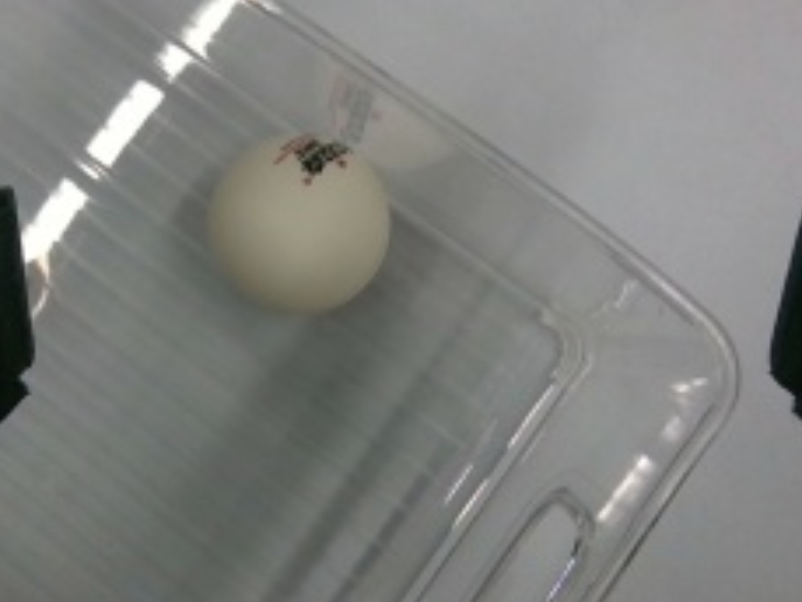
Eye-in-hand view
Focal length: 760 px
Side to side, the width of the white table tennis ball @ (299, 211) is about 0.040 metres.
